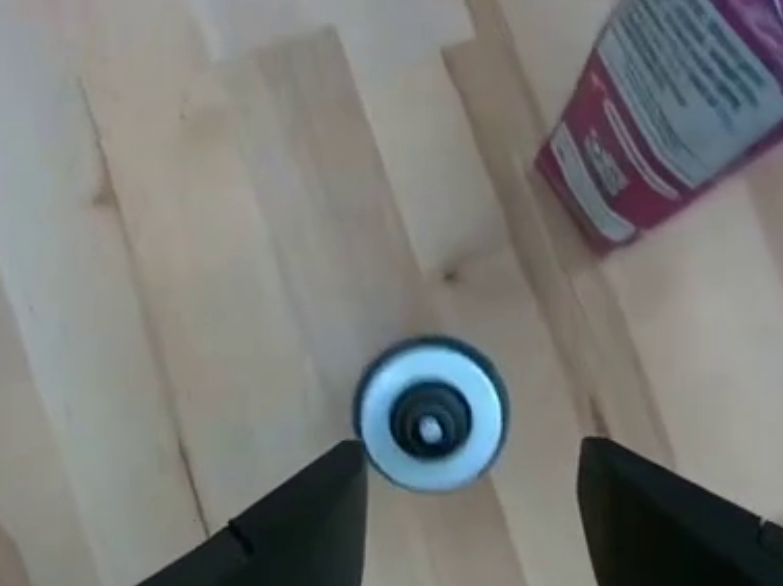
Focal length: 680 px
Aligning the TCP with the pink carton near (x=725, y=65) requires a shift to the right.
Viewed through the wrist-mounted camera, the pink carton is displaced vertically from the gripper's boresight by 6.2 cm up.
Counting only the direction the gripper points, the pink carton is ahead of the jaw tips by 2.5 cm.
